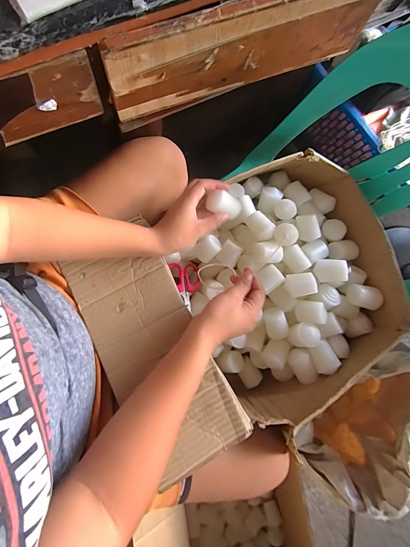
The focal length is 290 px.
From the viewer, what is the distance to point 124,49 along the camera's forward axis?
285 mm

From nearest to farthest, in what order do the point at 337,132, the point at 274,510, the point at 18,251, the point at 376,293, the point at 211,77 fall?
the point at 18,251
the point at 211,77
the point at 376,293
the point at 337,132
the point at 274,510

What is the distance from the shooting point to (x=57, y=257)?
1.197 feet

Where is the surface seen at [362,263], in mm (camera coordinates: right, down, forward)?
(277, -34, 580)

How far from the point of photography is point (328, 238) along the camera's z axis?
0.58 metres

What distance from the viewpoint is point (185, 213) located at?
15.78 inches

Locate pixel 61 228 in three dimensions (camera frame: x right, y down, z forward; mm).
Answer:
(-184, -61, 345)

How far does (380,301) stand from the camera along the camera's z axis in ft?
1.81

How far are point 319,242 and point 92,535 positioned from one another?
492 mm

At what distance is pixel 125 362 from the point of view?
1.438 ft

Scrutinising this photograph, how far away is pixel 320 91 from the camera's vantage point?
0.44 m

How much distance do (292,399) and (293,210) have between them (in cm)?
30.7

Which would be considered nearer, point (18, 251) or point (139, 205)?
point (18, 251)

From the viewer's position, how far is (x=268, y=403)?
0.55 meters

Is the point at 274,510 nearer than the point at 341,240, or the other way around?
the point at 341,240

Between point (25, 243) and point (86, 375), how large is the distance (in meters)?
0.18

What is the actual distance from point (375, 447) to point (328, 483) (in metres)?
0.13

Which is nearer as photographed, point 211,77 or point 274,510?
point 211,77

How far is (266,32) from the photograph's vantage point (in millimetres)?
349

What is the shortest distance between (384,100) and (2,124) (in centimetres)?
72.5

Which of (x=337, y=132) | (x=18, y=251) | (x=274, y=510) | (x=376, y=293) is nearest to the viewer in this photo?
(x=18, y=251)

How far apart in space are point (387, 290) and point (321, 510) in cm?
83.7

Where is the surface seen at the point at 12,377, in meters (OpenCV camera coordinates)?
(-0.169, 0.084, 0.260)
